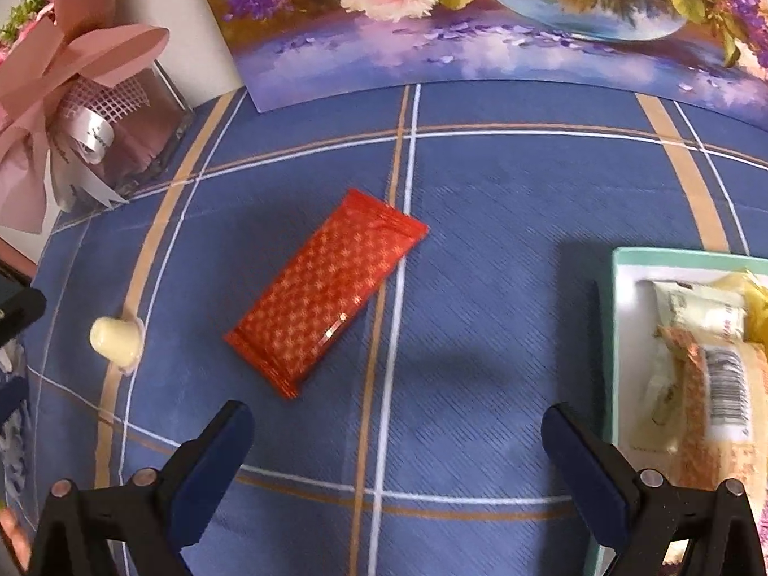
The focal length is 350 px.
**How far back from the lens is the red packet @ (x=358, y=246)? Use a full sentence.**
Looking through the camera, the red packet @ (x=358, y=246) is about 19.0 cm away.

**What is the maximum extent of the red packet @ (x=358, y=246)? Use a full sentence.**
The length of the red packet @ (x=358, y=246) is about 11.9 cm.

